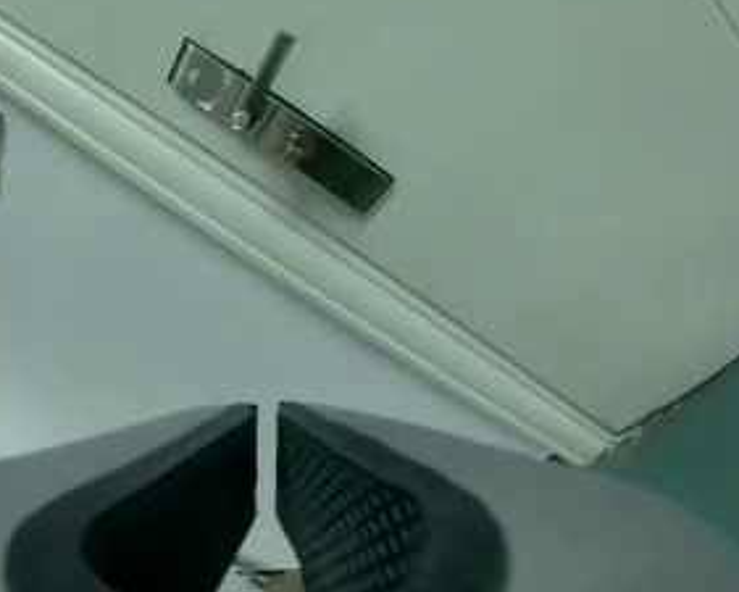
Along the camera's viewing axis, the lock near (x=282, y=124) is 458 millimetres out.
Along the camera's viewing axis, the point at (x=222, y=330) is 736 millimetres out.
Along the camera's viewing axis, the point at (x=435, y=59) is 409 millimetres out.
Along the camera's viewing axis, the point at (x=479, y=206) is 536 millimetres out.
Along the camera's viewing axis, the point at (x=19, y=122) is 459 millimetres out.
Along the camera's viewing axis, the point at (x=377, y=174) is 504 millimetres out.
